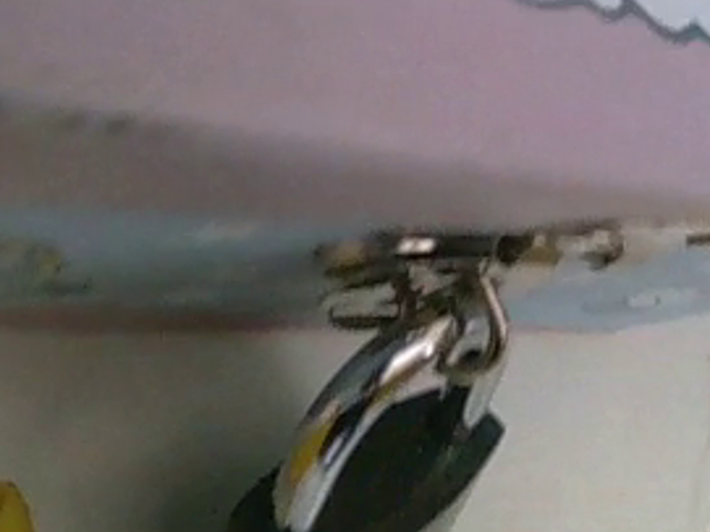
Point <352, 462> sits 9.8 centimeters from the camera.
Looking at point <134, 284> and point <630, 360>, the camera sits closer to point <134, 284>.
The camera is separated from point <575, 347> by 16.2 centimeters.
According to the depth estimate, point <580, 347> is 16.3 centimeters from the camera.
